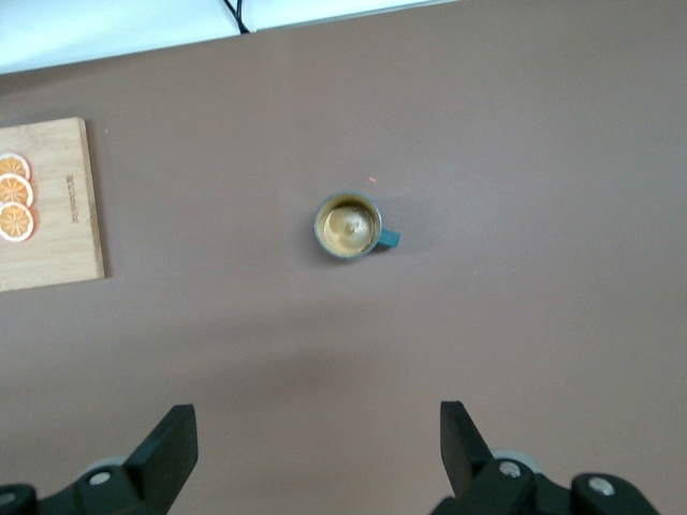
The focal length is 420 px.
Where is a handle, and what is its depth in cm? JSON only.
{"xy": [390, 238], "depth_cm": 57.4}
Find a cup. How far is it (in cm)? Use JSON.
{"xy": [349, 230], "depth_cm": 59.1}
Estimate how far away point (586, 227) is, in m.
0.578
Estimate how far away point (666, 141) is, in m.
0.571
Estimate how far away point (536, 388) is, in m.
0.584
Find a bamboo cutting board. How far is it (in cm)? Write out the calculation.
Pixel: (62, 252)
Edges: (33, 125), (52, 283)
Size in pixels = √((52 - 33)² + (283 - 125)²) = 159 px
True size ≈ 23.3 cm
Distance = focal length × true size / size in pixels = 420 × 23.3 / 159 = 61.5 cm
